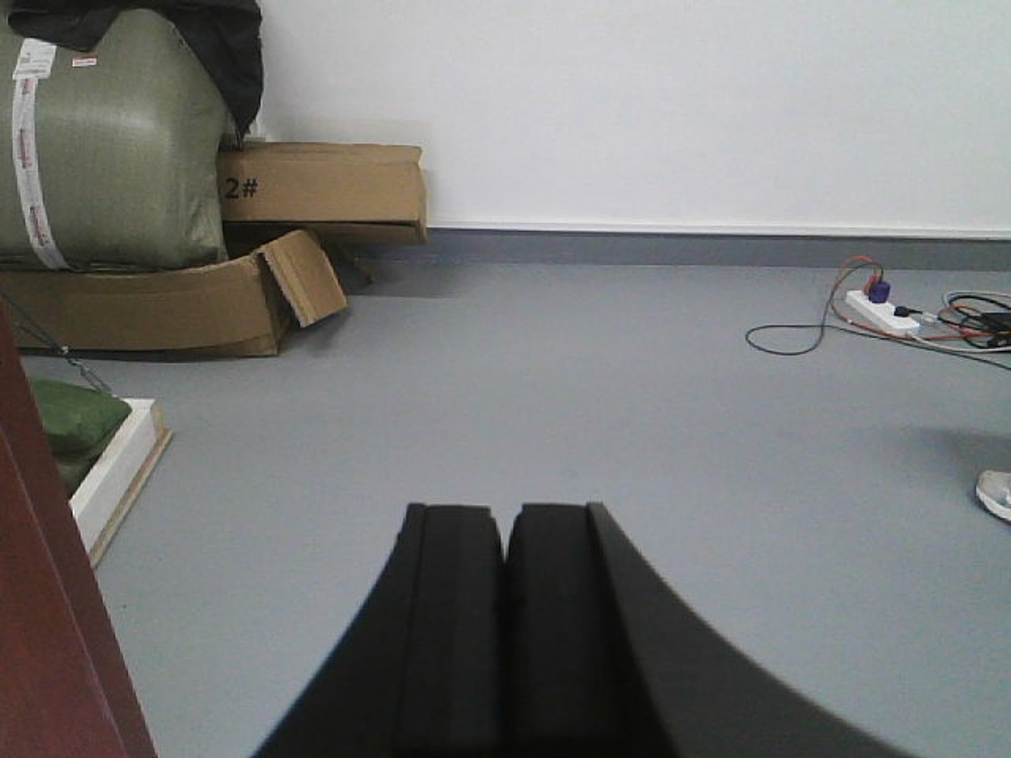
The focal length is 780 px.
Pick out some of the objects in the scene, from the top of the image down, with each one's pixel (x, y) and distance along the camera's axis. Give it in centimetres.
- black cloth: [223, 35], 183.3 cm
- large green wrapped bundle: [109, 160], 163.8 cm
- cardboard box: [338, 191], 196.1 cm
- cardboard box: [245, 305], 179.8 cm
- white power strip: [882, 316], 206.8 cm
- green cushion: [75, 419], 138.4 cm
- white shoe: [994, 487], 147.1 cm
- white shallow box: [106, 495], 137.9 cm
- dark red panel: [19, 548], 48.9 cm

